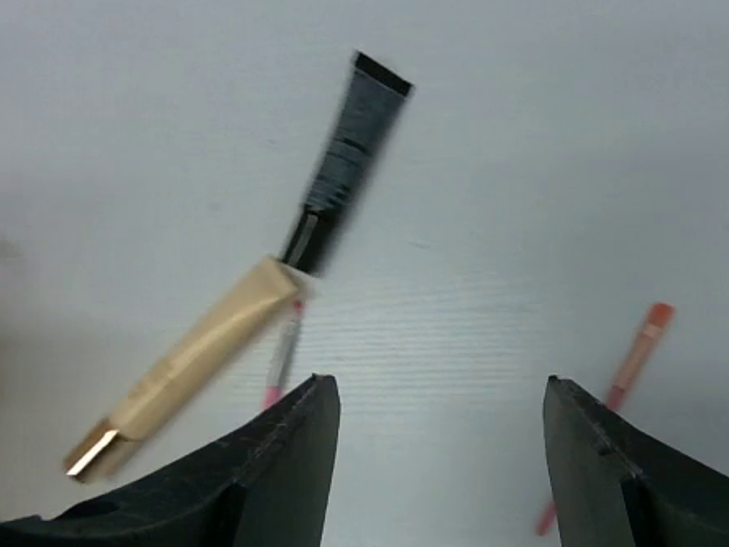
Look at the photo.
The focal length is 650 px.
Q: If only the left half of the picture were kept, would the pink pencil seen at 657,319 be cropped out?
A: yes
Q: In which direction, right or left, would the pink pencil seen at 657,319 travel across the frame if it were taken away from the middle?
A: right
Q: If you pan a magnifier downward starting at the photo's top edge, which of the black tube seen at 375,97 or the pink pencil seen at 657,319 does it pass over first?
A: the black tube
